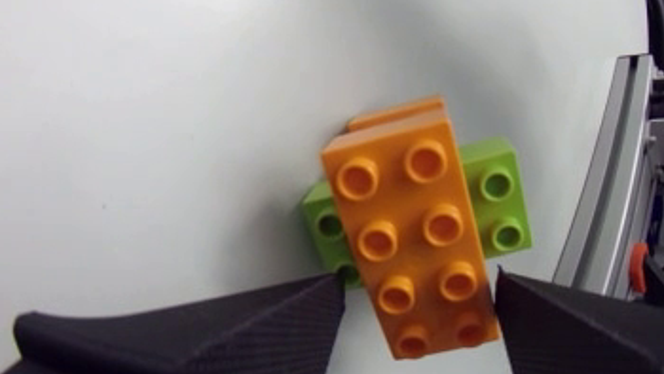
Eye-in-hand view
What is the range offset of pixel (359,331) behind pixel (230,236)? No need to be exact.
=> 3 centimeters.
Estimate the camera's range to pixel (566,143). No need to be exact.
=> 26 centimeters.
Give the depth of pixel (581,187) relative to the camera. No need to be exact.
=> 28 centimeters.
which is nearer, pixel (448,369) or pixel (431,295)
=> Pixel (431,295).
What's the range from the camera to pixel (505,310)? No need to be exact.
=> 11 centimeters.
